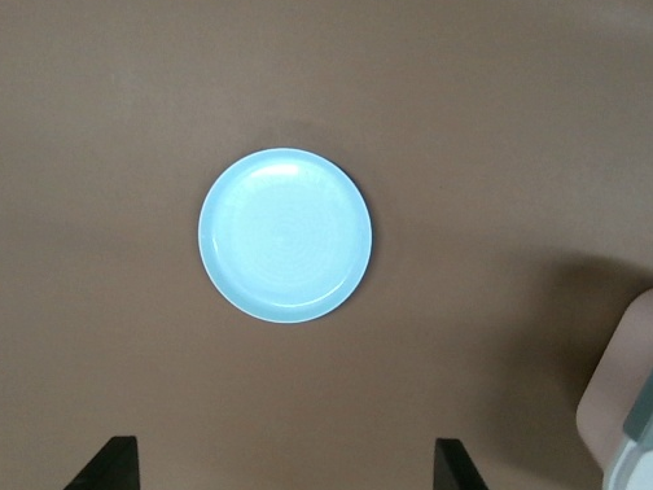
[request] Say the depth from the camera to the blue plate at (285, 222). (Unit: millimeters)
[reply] 540 millimeters
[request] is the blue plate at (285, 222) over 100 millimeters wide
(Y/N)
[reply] Y
